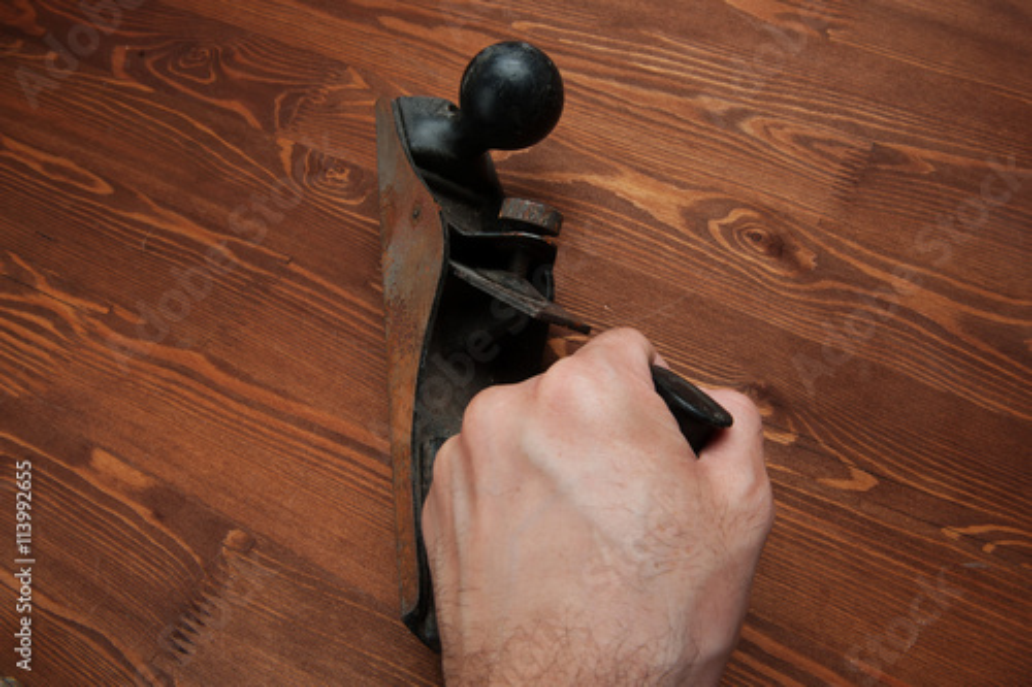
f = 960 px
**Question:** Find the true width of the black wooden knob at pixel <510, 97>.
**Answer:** 3.9 cm

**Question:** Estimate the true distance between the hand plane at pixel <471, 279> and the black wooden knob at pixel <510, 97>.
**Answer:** 7.1 cm

